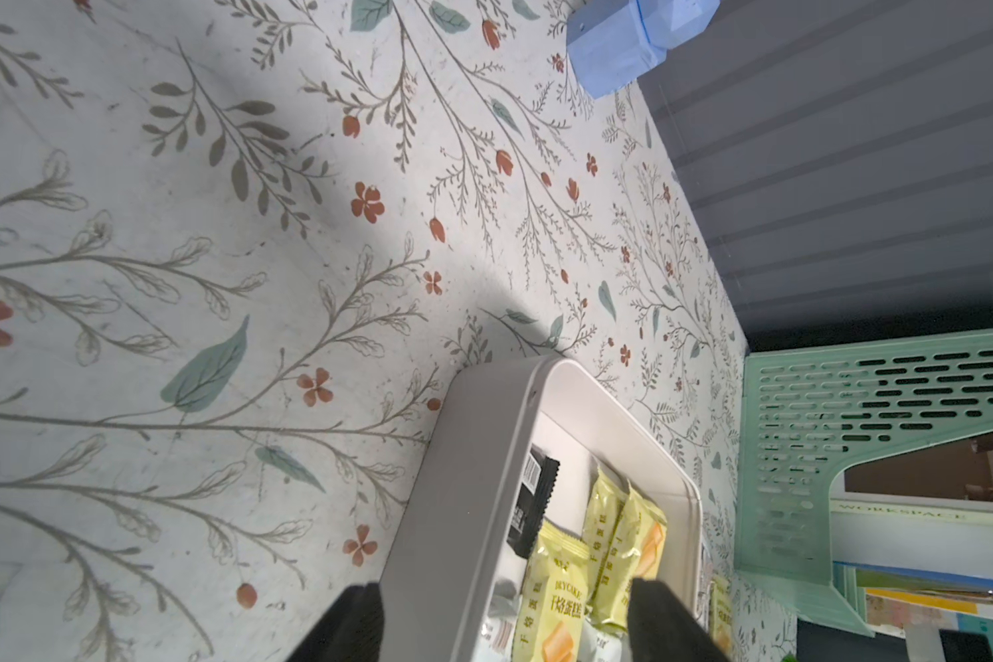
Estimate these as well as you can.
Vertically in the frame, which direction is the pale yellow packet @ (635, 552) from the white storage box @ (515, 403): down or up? Down
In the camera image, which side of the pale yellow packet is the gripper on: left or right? Left
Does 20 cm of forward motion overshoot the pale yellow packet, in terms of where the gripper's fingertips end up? Yes
